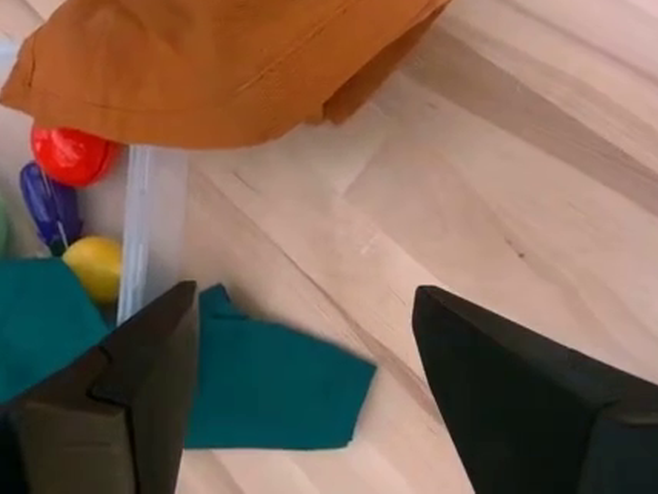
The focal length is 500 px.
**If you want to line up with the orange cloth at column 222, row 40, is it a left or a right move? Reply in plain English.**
Left.

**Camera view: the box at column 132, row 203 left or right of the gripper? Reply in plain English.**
I'm going with left.

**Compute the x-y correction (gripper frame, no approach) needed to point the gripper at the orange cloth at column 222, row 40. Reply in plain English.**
You'd move 1.8 cm to the left and 5.5 cm up.

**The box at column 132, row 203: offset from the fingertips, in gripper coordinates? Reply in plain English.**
In the gripper frame, the offset from the fingertips to the box at column 132, row 203 is 7.4 cm to the left, 2.4 cm down and 14.3 cm forward.

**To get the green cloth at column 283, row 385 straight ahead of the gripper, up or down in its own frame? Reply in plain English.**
In the gripper's own frame, the vertical direction toward the green cloth at column 283, row 385 is down.

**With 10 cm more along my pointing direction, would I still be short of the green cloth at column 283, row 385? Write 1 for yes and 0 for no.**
1

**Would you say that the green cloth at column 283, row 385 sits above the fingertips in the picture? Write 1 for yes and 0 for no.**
0.

